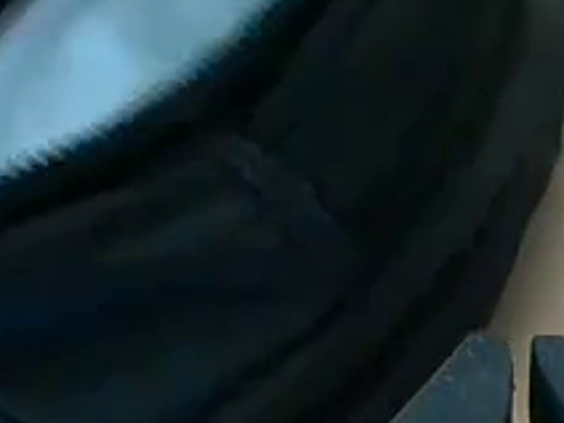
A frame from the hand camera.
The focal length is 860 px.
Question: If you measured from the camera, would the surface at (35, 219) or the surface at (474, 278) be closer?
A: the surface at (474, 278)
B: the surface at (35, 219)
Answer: B: the surface at (35, 219)

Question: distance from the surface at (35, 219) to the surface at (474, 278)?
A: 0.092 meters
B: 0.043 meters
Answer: A: 0.092 meters

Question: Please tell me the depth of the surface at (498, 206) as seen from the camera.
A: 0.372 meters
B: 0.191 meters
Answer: B: 0.191 meters

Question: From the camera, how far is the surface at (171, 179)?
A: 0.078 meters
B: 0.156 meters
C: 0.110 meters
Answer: B: 0.156 meters

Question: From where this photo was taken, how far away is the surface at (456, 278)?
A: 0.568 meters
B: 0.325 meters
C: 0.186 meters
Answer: C: 0.186 meters

